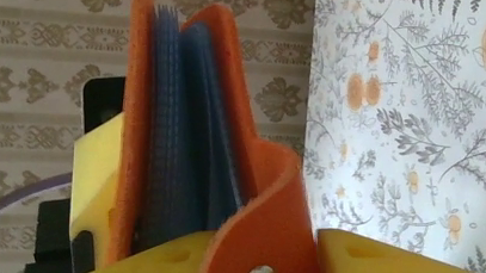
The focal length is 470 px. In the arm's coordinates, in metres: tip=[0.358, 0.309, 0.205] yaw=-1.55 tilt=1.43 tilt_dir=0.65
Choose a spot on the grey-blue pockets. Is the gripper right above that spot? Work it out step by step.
Grey-blue pockets: pixel (182, 135)
Spot straight below the gripper: right of the image
Gap right in the image ~ -0.002 m
Gap up in the image ~ 0.024 m
Image right, in the arm's axes = (cos(yaw), sin(yaw)) = (cos(-1.55), sin(-1.55)) = (0.021, -1.000)
Image up, in the arm's axes = (-sin(yaw), cos(yaw)) = (1.000, 0.021)
Move = gap right * image right + gap up * image up = -0.002 * (0.021, -1.000) + 0.024 * (1.000, 0.021) = (0.024, 0.003) m
Goal = tip + move = (0.358, 0.309) + (0.024, 0.003) = (0.382, 0.312) m
Distance to move = sqrt(0.024**2 + 0.003**2) = 0.024 m
Lined up (within 0.02 m)? 0.024 >= 0.02, so no
